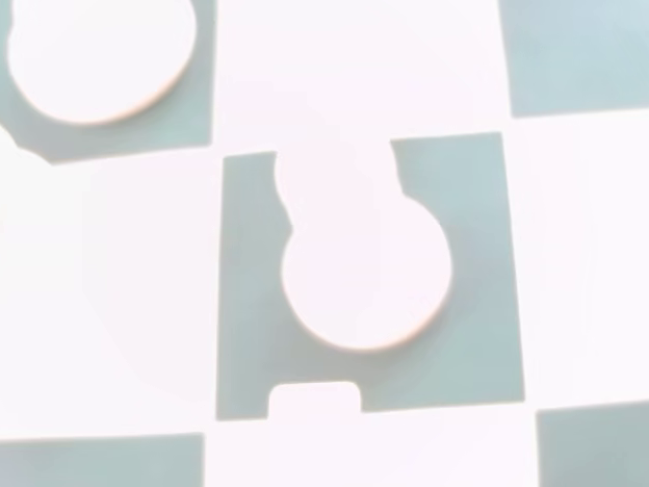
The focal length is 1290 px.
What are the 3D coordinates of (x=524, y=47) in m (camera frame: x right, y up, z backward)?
(0.026, 0.026, -0.164)

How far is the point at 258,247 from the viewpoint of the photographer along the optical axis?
0.157m

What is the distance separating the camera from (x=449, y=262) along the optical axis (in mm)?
152

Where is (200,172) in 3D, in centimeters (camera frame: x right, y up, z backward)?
(-1.6, 0.9, -16.3)

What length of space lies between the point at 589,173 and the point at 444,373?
3.1 centimetres

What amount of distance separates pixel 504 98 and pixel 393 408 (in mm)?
43

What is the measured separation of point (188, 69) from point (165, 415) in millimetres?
49

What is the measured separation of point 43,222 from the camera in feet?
0.539

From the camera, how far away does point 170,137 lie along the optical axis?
16.7cm

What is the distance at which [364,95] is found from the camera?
0.542ft

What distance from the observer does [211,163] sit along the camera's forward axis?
0.164 metres

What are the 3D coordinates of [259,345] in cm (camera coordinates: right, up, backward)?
(-0.8, -1.2, -15.2)

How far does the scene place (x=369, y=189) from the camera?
0.134 meters

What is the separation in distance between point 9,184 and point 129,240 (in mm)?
20

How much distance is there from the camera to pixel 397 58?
0.167 metres

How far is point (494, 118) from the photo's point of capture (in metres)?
0.161

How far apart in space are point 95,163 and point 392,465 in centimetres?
5.7
